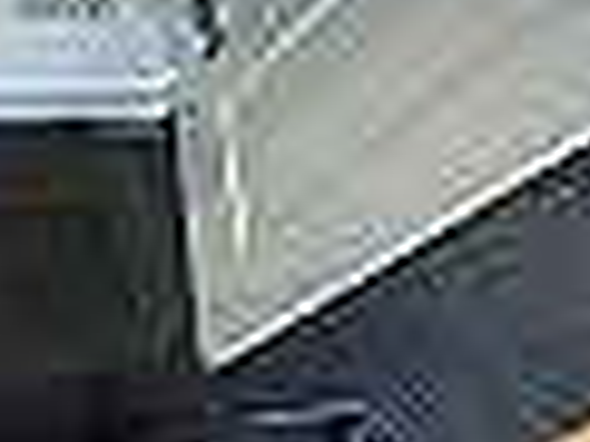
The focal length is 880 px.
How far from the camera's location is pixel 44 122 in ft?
3.643

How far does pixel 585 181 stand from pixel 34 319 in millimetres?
1239

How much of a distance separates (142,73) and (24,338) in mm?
387

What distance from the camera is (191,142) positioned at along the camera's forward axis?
1.141 m

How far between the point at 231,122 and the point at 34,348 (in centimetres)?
35.6

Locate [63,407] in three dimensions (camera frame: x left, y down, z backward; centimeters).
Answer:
(25.1, 20.3, -94.3)

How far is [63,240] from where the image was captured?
1.041 m

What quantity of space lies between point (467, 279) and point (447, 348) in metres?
0.150

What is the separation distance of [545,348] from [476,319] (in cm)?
15.2

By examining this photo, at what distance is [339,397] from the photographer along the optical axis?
118.3cm

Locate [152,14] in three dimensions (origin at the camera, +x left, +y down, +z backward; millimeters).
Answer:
(194, -280, -1192)

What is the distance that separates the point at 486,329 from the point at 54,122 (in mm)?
748

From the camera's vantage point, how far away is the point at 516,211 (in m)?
1.631

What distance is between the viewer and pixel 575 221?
173.1cm

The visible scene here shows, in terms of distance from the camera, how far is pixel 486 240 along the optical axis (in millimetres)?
1539

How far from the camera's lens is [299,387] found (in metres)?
1.152

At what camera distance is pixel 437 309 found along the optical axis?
1378 millimetres

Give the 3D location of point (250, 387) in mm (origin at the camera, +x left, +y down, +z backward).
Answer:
(56, 210, -1105)
